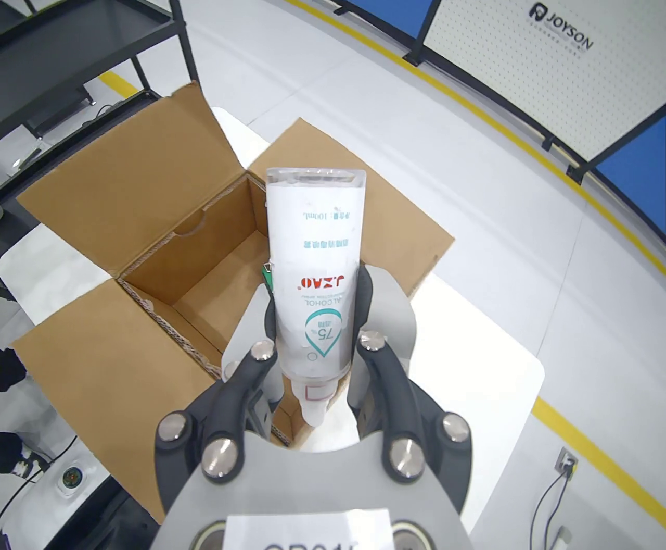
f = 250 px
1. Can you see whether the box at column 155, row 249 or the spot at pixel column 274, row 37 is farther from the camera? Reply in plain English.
Of the box at column 155, row 249 and the spot at pixel column 274, row 37, the one with the larger depth is the spot at pixel column 274, row 37.
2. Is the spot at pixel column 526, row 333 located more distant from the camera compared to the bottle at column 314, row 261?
Yes.
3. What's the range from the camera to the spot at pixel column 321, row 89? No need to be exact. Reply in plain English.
The spot at pixel column 321, row 89 has a depth from the camera of 65 inches.
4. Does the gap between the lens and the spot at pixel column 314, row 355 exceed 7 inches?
No.
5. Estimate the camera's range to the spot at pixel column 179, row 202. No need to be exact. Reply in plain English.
The range from the camera to the spot at pixel column 179, row 202 is 13 inches.
